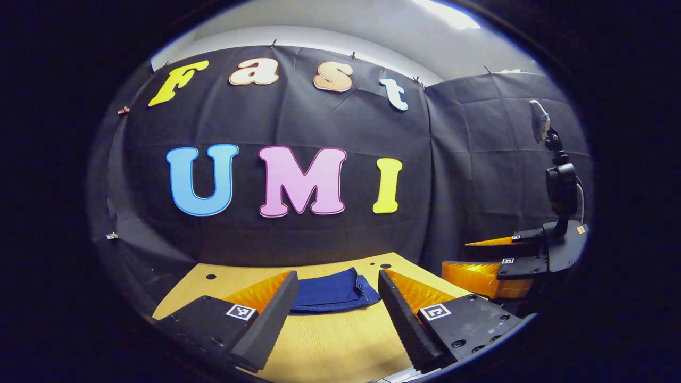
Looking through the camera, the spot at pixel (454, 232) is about 0.799 m away.
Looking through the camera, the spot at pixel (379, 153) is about 0.735 m away.
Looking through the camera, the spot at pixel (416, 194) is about 0.832 m away.
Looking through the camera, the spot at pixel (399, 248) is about 0.845 m away.
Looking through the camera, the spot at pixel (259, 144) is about 0.567 m away.
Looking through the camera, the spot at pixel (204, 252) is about 0.580 m away.
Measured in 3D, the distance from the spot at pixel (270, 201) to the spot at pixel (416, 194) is 0.703 m.
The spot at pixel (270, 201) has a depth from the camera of 0.608 m.
